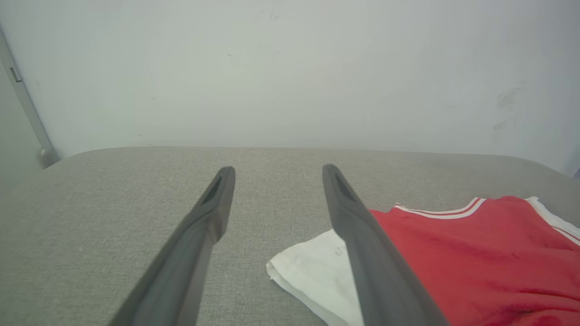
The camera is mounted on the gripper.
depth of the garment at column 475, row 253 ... 9.3 inches.
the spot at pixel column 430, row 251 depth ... 9.5 inches.
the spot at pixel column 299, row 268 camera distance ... 8.4 inches.
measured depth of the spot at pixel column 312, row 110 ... 24.6 inches.
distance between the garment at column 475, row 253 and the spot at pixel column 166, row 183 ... 15.8 inches.
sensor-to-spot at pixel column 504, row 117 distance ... 27.0 inches.
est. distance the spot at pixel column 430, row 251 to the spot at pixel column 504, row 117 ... 29.0 inches.
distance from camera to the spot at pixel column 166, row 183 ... 12.7 inches.
